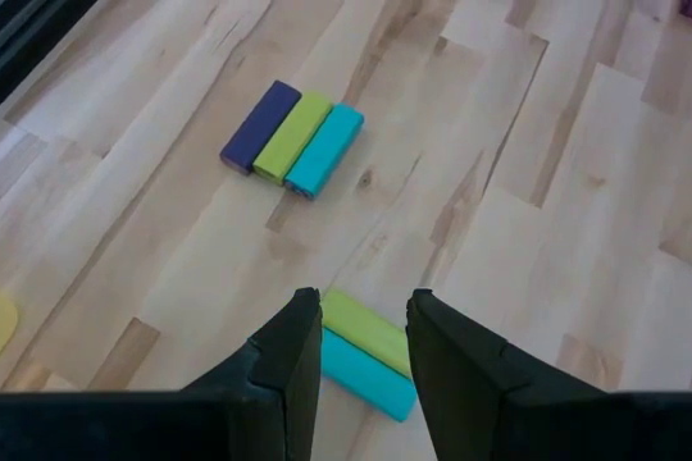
As viewed by the camera, the gripper fingers sit, relative to the yellow-green block at (274,161), on the right.
Keeping the gripper fixed, to line up with it the purple block at (260,126) would have to be pushed in this view to the right.
